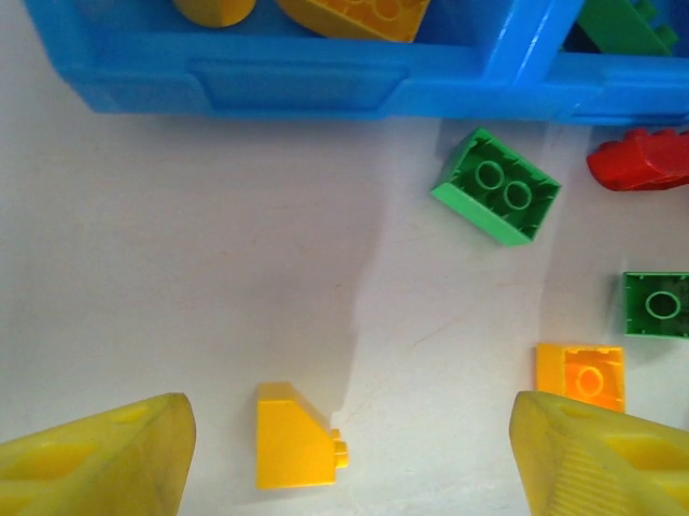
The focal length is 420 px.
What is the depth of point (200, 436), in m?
0.18
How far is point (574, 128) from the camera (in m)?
0.22
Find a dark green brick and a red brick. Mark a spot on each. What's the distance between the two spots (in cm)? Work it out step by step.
Dark green brick: pixel (657, 304), depth ≈ 20.3 cm
Red brick: pixel (645, 160), depth ≈ 19.2 cm
Gap in the image plane ≈ 6.9 cm
Depth gap = 20.3 - 19.2 = 1.1 cm
Total distance = sqrt(gap in the image plane^2 + depth gap^2) = sqrt(6.9^2 + 1.1^2) = 7.0 cm
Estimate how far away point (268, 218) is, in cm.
18.9
